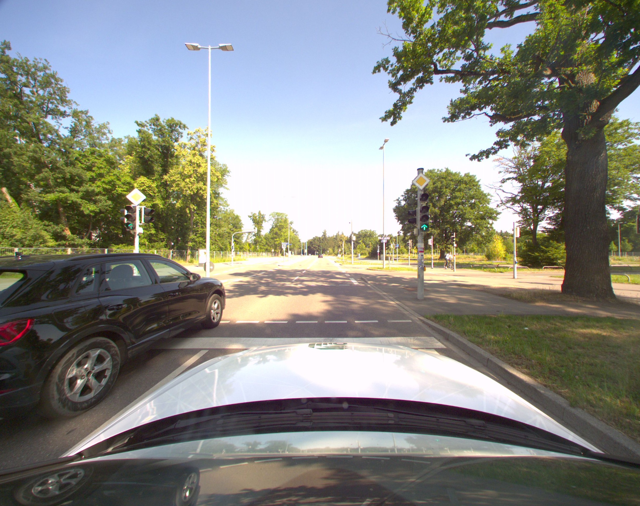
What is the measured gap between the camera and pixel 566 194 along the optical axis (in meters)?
7.35

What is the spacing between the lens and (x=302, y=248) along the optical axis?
74617 mm

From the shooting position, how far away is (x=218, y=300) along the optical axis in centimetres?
516

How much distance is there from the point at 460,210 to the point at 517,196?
1682 centimetres

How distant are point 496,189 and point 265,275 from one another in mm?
26291

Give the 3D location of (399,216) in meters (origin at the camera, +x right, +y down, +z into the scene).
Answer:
(16.54, -7.73, 52.85)

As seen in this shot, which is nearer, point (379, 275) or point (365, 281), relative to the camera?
point (365, 281)

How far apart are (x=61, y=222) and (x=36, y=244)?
3964 mm

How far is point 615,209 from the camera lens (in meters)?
20.1

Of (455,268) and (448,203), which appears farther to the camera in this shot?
(448,203)

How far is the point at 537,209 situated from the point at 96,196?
4501cm

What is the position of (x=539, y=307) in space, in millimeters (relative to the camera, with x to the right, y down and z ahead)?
(5782, 1474, 6438)

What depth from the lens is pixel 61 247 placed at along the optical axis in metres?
22.7

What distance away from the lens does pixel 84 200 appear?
25945 mm

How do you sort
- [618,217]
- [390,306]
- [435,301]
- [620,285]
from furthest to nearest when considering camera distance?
[618,217]
[620,285]
[435,301]
[390,306]

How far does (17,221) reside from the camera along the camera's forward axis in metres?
19.0

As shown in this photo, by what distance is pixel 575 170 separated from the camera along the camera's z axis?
7.08 metres

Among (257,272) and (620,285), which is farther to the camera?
(257,272)

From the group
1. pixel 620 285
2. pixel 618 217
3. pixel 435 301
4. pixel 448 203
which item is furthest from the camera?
pixel 448 203

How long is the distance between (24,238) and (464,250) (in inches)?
2281

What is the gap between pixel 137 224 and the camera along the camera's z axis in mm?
35319

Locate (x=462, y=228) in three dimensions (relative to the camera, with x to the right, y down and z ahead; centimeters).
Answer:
(2773, -456, 4818)

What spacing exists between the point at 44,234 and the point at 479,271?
125ft
